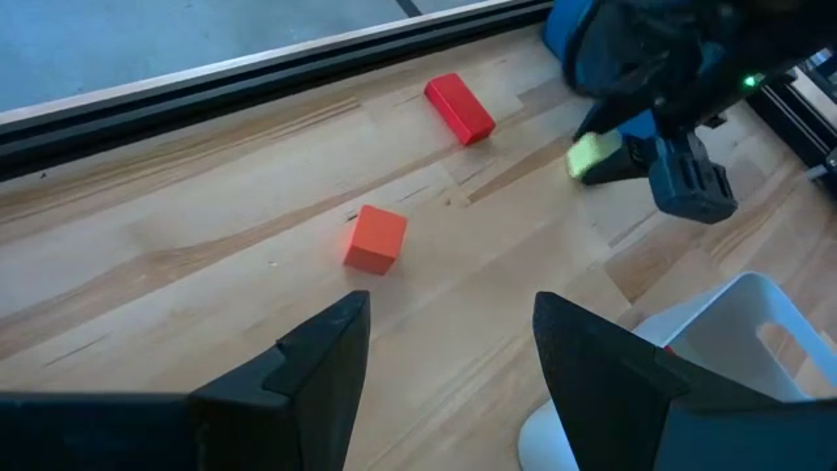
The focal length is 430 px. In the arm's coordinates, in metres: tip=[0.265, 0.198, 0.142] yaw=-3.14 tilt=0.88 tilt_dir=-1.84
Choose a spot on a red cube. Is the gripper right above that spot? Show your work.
Red cube: pixel (375, 241)
Spot straight below the gripper: (356, 395)
Error right in the image ≈ 0.000 m
Error up in the image ≈ 0.084 m
Image right, in the arm's axes = (cos(yaw), sin(yaw)) = (cos(-3.14), sin(-3.14)) = (-1.000, -0.002)
Image up, in the arm's axes = (-sin(yaw), cos(yaw)) = (0.002, -1.000)
Move = error right * image right + error up * image up = 0.000 * (-1.000, -0.002) + 0.084 * (0.002, -1.000) = (0.000, -0.084) m
Goal = tip + move = (0.265, 0.198) + (0.000, -0.084) = (0.265, 0.114) m
Distance to move = sqrt(0.000^2 + (-0.084)^2) = 0.084 m
Lined up (within 0.02 m)? 0.084 >= 0.02, so no
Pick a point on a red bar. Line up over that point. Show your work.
Red bar: pixel (458, 107)
Spot straight below the gripper: (356, 395)
Error right in the image ≈ 0.064 m
Error up in the image ≈ 0.223 m
Image right, in the arm's axes = (cos(yaw), sin(yaw)) = (cos(-3.14), sin(-3.14)) = (-1.000, -0.002)
Image up, in the arm's axes = (-sin(yaw), cos(yaw)) = (0.002, -1.000)
Move = error right * image right + error up * image up = 0.064 * (-1.000, -0.002) + 0.223 * (0.002, -1.000) = (-0.064, -0.223) m
Goal = tip + move = (0.265, 0.198) + (-0.064, -0.223) = (0.201, -0.025) m
Distance to move = sqrt((-0.064)^2 + (-0.223)^2) = 0.232 m
Lined up already (within 0.02 m)? 0.232 >= 0.02, so no
